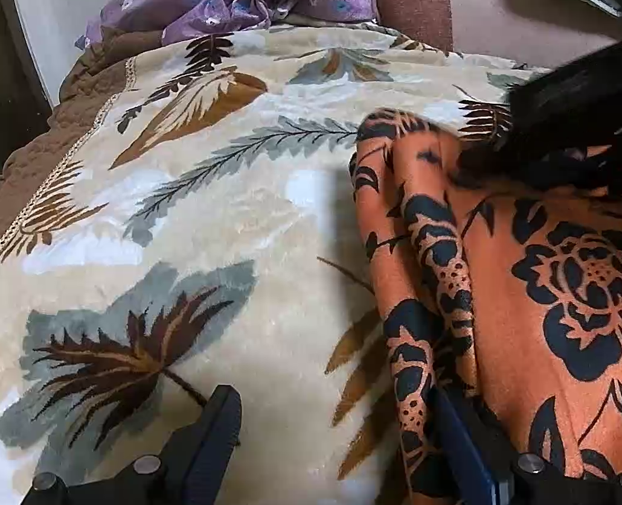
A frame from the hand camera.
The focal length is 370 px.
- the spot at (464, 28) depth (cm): 46
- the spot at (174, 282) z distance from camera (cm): 19
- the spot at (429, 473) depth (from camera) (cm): 9
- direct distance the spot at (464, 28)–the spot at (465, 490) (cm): 59
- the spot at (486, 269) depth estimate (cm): 12
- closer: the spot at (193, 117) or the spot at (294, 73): spot at (193, 117)
